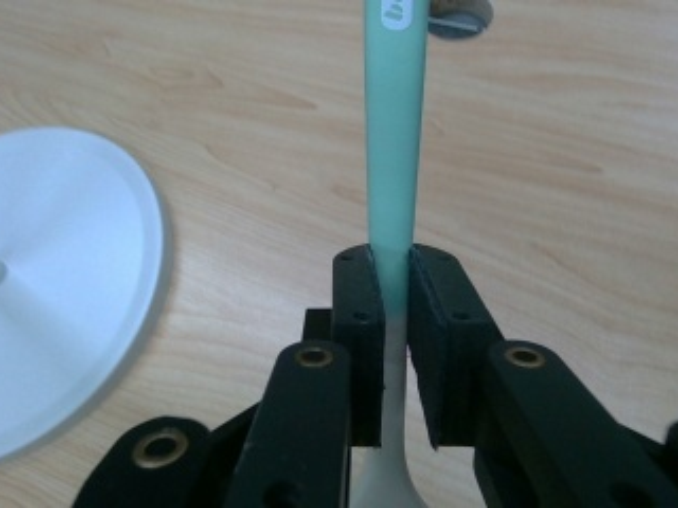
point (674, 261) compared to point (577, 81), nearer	Point (674, 261)
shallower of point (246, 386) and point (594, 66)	Point (246, 386)
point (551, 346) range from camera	22.2 cm
